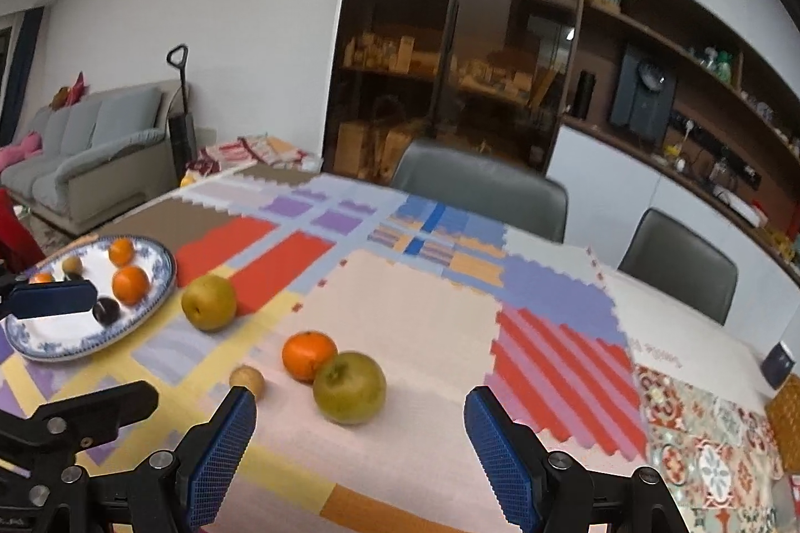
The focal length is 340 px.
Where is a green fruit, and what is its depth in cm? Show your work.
Pixel: (350, 384)
Endpoints: (321, 411), (379, 367)
Size in the image = √((379 − 321)² + (411 − 367)²) = 73 px
True size ≈ 4.8 cm
Distance from the camera = focal length × true size / size in the image = 340 × 4.8 / 73 = 22.4 cm
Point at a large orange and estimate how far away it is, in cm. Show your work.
Pixel: (306, 351)
Endpoints: (289, 372), (324, 333)
Size in the image = √((324 − 289)² + (372 − 333)²) = 52 px
True size ≈ 3.9 cm
Distance from the camera = focal length × true size / size in the image = 340 × 3.9 / 52 = 25.5 cm
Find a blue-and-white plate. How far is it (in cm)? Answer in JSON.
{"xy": [72, 336], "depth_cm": 23.6}
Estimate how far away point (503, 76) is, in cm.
104.8
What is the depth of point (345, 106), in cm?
124.2
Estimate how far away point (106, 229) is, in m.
0.401
